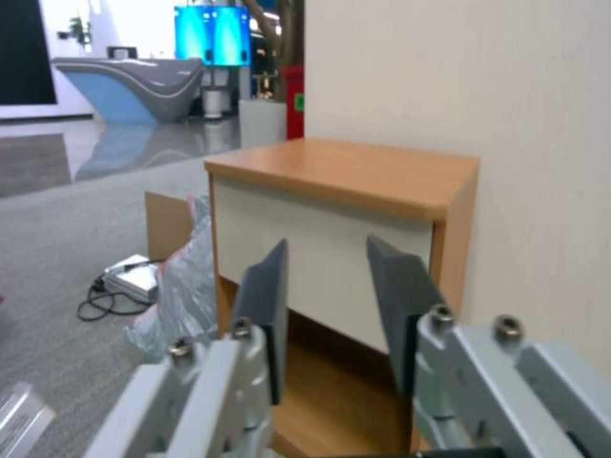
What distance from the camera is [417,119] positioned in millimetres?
684

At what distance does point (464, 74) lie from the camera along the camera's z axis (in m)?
0.619

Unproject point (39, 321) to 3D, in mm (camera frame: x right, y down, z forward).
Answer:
(-819, 209, 944)

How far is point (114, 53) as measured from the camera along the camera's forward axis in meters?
4.867

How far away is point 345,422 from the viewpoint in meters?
0.609

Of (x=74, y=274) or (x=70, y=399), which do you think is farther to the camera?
(x=74, y=274)

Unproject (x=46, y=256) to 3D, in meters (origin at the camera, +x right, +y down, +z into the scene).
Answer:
(-1.094, 0.079, 1.294)

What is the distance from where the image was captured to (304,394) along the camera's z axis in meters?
0.661

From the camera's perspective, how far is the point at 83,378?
76.4 centimetres

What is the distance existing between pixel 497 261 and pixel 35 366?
3.753 ft

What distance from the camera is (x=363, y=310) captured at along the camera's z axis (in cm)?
44.6

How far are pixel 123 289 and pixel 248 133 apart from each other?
633 millimetres

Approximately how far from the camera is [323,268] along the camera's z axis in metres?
0.467

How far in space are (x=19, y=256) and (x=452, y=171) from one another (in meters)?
1.648

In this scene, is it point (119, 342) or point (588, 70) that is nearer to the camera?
point (588, 70)

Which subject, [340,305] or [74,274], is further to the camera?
[74,274]

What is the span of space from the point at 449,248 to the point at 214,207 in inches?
15.40

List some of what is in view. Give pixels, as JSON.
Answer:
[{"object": "table", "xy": [356, 172]}]
